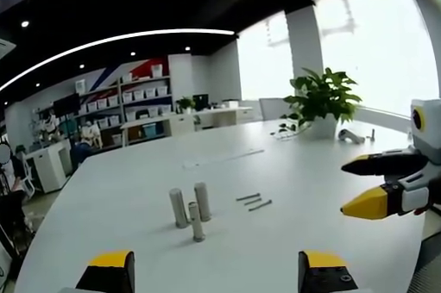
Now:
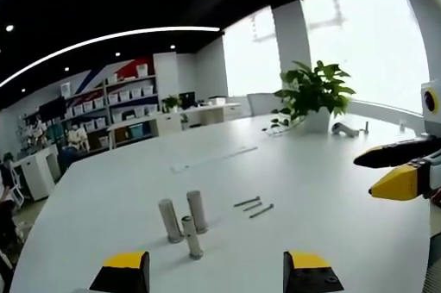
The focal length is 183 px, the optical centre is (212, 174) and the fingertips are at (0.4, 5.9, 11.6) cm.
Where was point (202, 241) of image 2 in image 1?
[205, 227]
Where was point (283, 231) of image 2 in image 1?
[278, 223]
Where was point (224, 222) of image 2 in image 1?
[226, 213]
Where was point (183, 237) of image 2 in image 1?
[189, 223]
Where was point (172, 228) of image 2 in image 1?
[179, 215]
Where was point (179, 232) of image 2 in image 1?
[185, 219]
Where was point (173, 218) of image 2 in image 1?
[182, 206]
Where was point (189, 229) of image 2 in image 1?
[194, 215]
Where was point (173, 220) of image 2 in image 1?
[181, 208]
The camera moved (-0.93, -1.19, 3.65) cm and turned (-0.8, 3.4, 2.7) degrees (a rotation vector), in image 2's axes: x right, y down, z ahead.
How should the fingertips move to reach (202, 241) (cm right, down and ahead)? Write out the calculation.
Match in image 1: (205, 227)
Lens distortion: too large to triangulate
Estimated depth ≈ 24.8 cm
Right of the camera ≈ -1.4 cm
Down from the camera ≈ 9.5 cm
Offset = (right, down, depth) − fingertips = (-1.4, 9.5, 24.8) − (0.4, 5.9, 11.6) = (-1.8, 3.6, 13.2) cm
Would closing now pinch that exact spot? no
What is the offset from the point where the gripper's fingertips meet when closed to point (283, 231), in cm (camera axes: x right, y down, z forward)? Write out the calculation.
Match in image 1: (278, 223)
Lens distortion: small
With the camera's turn undone = (278, 223) rotated by (0.8, -3.4, -2.7) degrees = (268, 217)
Parallax in x = 268 − 283 = -15 px
Pixels from centre = 268 − 212 = 56 px
Depth = (focal length × move right − pixels from centre × move ahead) ÷ parallax = (183 × (-0.93) − 56 × 3.65) ÷ (-15) = (-170.19 − 204.4) ÷ (-15) = -374.59 ÷ (-15) = 25.0 cm
Right of the camera ≈ 10.6 cm
Down from the camera ≈ 8.5 cm
Offset = (right, down, depth) − fingertips = (10.6, 8.5, 25.0) − (0.4, 5.9, 11.6) = (10.2, 2.6, 13.4) cm
Would closing now pinch that exact spot? no
